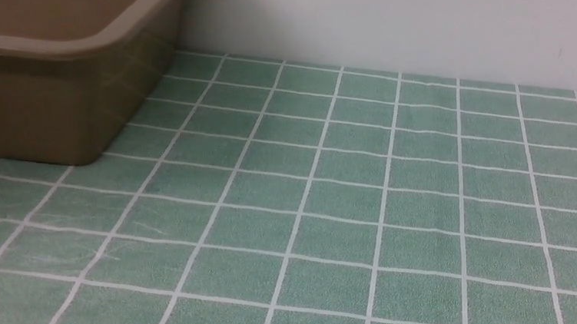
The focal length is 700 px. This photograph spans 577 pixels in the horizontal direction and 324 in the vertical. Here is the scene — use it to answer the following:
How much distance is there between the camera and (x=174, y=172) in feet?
1.435

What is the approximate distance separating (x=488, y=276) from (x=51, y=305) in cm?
21.8

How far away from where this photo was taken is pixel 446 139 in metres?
0.485

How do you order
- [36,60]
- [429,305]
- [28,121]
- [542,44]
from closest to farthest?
[429,305]
[36,60]
[28,121]
[542,44]

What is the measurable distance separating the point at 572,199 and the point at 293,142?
186mm

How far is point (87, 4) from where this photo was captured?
0.586m

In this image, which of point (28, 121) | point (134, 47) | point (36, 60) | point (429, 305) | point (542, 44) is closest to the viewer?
point (429, 305)

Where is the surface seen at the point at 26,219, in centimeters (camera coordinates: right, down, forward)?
(-14.1, 3.2, 39.3)

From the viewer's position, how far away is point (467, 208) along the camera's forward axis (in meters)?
0.412

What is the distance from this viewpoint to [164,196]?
0.415 meters

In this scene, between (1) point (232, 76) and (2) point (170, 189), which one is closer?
(2) point (170, 189)

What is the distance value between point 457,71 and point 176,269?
316 millimetres

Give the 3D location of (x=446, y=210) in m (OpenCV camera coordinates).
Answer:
(0.095, 0.029, 0.410)

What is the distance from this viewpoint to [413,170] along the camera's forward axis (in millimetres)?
449

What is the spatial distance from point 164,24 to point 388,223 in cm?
22.7

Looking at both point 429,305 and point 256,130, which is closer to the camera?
point 429,305

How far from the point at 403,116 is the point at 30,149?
251 mm

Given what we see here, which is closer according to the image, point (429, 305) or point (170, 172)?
point (429, 305)

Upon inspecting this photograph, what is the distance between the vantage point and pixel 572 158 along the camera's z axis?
1.534 feet

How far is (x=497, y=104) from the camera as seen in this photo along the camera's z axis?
0.534 m

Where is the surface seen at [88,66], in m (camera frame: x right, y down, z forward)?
(-0.106, -0.051, 0.394)

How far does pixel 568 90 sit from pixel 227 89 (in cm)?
27.5

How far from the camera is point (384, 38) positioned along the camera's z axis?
0.567 meters
